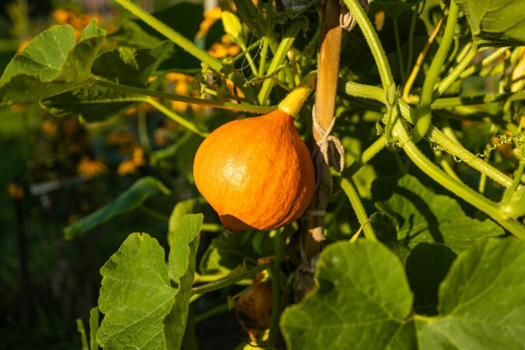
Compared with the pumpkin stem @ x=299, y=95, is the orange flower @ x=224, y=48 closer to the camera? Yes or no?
No.

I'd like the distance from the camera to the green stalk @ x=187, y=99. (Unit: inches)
About 36.2 inches.

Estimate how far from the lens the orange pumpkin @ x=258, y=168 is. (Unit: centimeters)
About 89.9 centimeters.

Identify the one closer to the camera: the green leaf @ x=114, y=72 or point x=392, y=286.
Point x=392, y=286.

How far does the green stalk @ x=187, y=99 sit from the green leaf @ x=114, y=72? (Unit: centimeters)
About 24.2 centimeters.

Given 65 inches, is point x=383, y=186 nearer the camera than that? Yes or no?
Yes.

